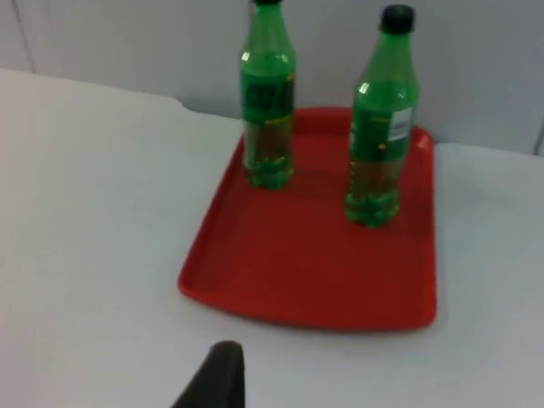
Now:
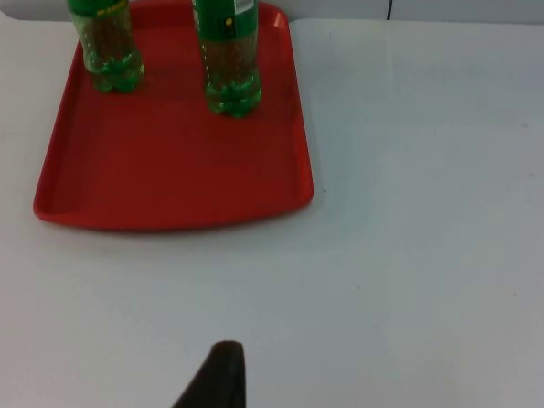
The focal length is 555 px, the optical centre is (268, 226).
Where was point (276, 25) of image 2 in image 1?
[421, 146]
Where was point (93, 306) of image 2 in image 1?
hidden
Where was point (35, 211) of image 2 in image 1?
[178, 284]
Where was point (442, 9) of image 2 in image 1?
out of view
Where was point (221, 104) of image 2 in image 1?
[357, 214]
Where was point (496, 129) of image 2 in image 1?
out of view
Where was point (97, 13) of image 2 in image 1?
[265, 122]
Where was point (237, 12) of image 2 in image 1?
[390, 139]
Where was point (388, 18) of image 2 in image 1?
[535, 153]
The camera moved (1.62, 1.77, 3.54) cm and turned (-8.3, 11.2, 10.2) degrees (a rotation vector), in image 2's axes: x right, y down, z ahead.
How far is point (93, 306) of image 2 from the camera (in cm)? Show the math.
Same point in image 1: hidden, so can't triangulate
Estimated depth: about 45.5 cm
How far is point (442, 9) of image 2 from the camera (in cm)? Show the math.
Same point in image 1: out of view, so can't triangulate
Estimated depth: about 71.4 cm
